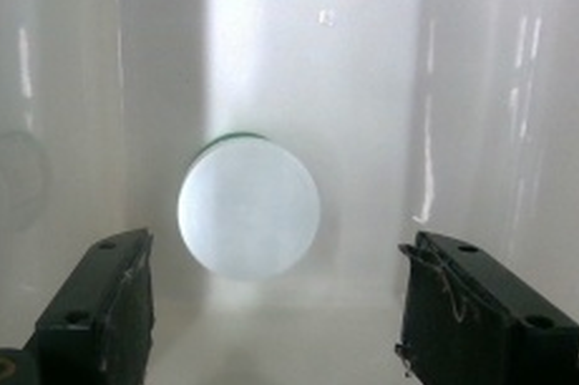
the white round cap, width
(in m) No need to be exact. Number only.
0.04

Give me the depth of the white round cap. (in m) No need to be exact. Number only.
0.15

